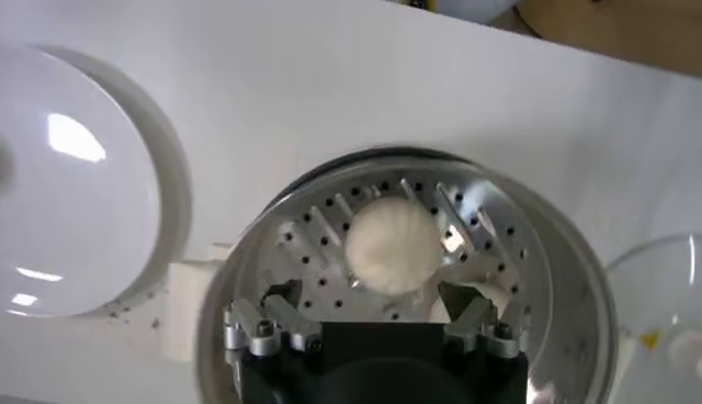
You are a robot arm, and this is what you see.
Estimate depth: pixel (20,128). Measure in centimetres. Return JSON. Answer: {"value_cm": 41.6}
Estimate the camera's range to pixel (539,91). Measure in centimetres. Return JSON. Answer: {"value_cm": 42.4}
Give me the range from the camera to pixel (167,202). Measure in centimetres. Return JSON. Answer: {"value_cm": 44.5}
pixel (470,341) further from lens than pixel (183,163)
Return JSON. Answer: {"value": false}
